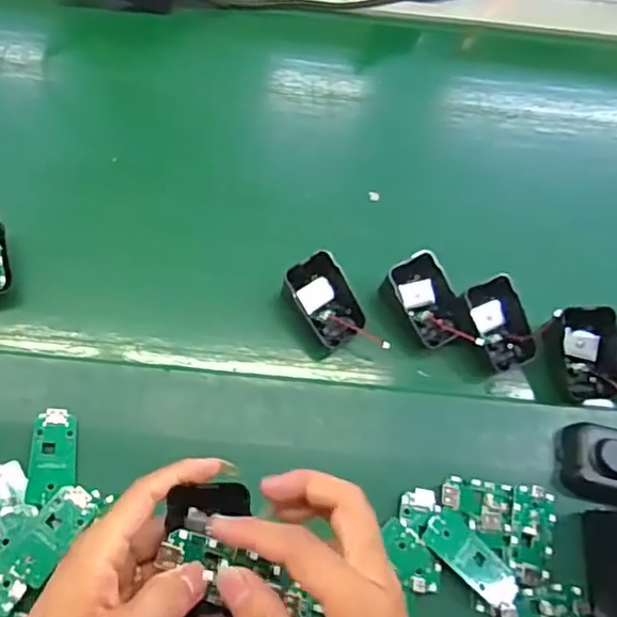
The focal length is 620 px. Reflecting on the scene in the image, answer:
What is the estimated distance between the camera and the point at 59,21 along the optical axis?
1.984 feet

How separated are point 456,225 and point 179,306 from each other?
0.317 metres

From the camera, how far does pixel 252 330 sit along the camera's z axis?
733 millimetres

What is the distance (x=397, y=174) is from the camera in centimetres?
66.9

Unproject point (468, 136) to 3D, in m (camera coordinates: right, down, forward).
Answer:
(0.149, -0.170, 0.634)

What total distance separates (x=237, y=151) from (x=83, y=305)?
0.252 meters

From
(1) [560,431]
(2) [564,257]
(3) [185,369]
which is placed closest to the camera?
(3) [185,369]

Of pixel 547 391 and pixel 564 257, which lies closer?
pixel 547 391

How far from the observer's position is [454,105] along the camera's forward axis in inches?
24.97

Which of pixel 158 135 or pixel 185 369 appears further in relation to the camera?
pixel 158 135

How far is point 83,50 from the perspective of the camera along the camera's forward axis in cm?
62.0

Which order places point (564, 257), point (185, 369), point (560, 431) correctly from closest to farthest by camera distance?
point (185, 369) < point (560, 431) < point (564, 257)

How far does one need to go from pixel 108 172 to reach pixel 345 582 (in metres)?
0.532

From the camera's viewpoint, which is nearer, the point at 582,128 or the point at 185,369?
the point at 185,369

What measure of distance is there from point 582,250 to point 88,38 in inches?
21.10

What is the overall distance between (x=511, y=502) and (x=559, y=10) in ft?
1.798

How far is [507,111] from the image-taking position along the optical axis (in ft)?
2.081

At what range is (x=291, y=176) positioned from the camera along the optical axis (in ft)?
2.309

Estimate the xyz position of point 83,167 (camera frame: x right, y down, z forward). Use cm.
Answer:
(-25.3, -16.0, 65.5)

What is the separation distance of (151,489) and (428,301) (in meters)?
0.283

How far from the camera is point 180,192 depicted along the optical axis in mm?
703

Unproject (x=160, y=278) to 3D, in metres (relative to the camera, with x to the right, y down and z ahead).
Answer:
(-0.179, -0.037, 0.716)

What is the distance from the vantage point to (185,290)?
2.374 ft
